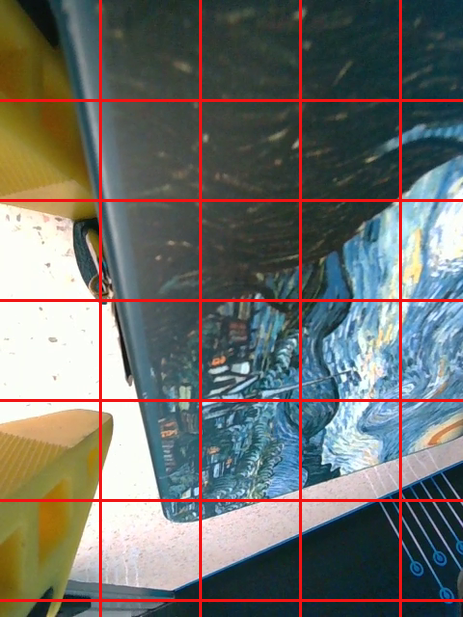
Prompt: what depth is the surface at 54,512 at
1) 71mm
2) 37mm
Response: 1

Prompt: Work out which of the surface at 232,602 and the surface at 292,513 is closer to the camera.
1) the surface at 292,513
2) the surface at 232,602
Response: 1

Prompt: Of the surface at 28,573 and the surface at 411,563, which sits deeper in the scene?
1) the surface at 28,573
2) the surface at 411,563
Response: 2

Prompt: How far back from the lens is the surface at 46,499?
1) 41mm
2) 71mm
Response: 2

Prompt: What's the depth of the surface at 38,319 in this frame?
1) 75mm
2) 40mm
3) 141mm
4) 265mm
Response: 3

